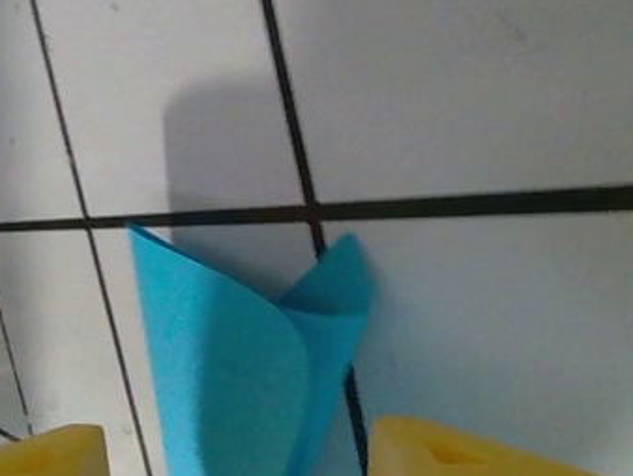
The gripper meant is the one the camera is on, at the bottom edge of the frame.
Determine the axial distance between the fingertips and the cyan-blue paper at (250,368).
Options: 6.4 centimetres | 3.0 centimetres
6.4 centimetres
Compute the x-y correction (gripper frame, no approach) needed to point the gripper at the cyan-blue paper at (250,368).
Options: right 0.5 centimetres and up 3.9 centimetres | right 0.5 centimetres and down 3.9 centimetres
right 0.5 centimetres and down 3.9 centimetres
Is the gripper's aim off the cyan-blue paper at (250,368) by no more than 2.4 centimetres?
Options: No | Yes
No
